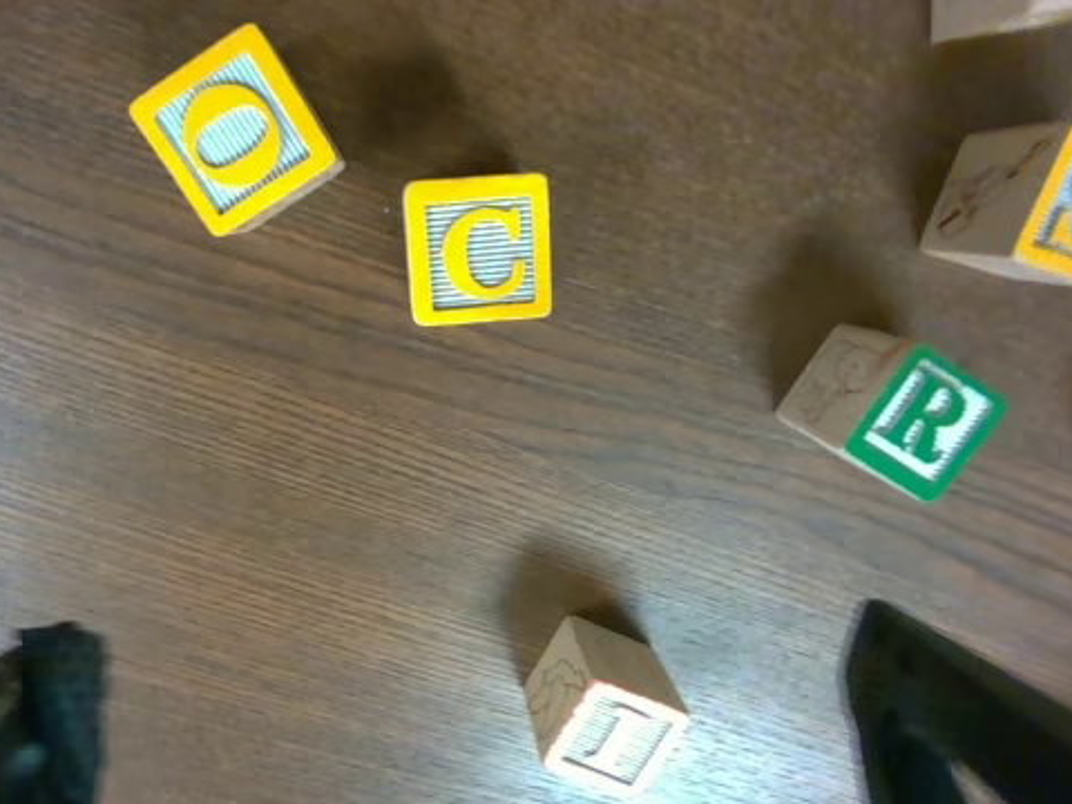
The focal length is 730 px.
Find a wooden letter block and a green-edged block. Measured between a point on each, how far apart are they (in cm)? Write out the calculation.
Wooden letter block: pixel (224, 119), depth: about 14.3 cm
Green-edged block: pixel (930, 423), depth: about 17.0 cm
Gap in the image plane: about 16.9 cm
Depth gap = 17.0 - 14.3 = 2.7 cm
Total distance = sqrt(gap in the image plane^2 + depth gap^2) = sqrt(16.9^2 + 2.7^2) = 17.1 cm
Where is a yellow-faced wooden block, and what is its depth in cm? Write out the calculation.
Pixel: (479, 219)
Edges: (474, 177), (483, 320)
Size in pixels = sqrt((483 - 474)^2 + (320 - 177)^2) = 143 px
Real size: about 2.9 cm
Depth = focal length * real size / size in pixels = 730 * 2.9 / 143 = 14.8 cm
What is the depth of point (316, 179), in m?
0.153
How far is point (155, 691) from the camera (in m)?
0.207
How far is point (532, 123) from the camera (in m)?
0.175
